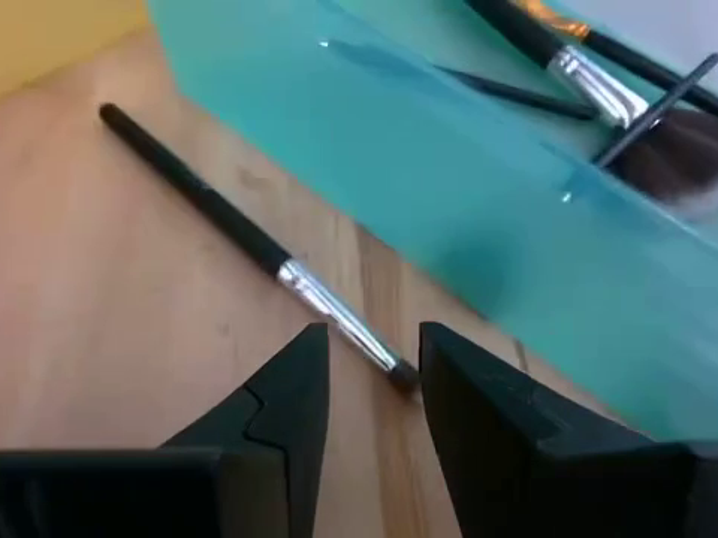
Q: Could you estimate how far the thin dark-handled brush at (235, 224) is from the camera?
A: 14.2 cm.
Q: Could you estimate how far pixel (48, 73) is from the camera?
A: 16.2 cm.
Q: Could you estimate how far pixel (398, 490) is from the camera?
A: 12.0 cm.
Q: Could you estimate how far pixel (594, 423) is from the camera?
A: 6.6 cm.
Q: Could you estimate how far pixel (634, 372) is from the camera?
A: 12.1 cm.
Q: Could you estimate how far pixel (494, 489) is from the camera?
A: 7.4 cm.
